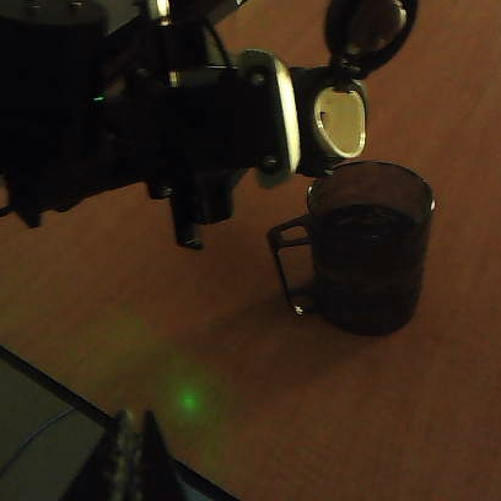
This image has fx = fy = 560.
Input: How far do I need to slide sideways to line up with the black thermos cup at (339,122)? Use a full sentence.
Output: Lining my fingers up with the black thermos cup at (339,122) takes a sideways move of 101 mm right.
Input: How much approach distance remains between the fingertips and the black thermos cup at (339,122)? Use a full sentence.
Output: The fingertips would draw level with the black thermos cup at (339,122) after a forward move of 264 mm.
